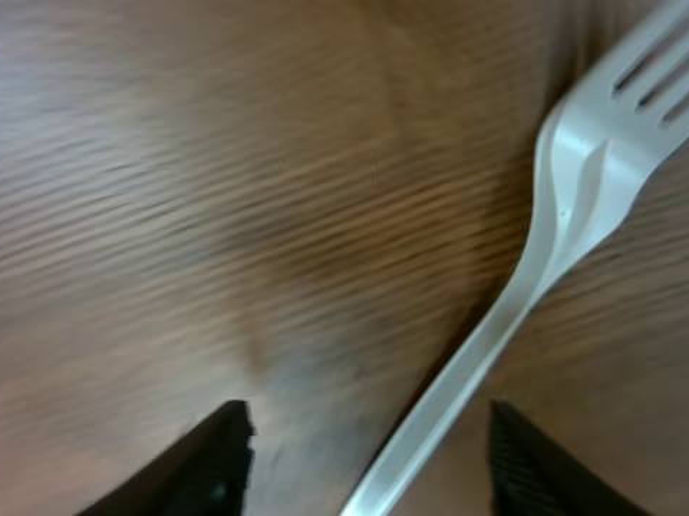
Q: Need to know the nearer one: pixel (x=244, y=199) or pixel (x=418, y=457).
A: pixel (x=244, y=199)
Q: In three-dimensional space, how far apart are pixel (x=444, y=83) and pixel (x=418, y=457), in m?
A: 0.090 metres
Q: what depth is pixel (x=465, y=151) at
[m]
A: 0.091 metres
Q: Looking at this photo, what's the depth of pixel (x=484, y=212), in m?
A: 0.096 metres
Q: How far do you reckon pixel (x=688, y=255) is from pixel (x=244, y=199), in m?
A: 0.099 metres
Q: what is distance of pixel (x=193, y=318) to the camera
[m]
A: 0.102 metres
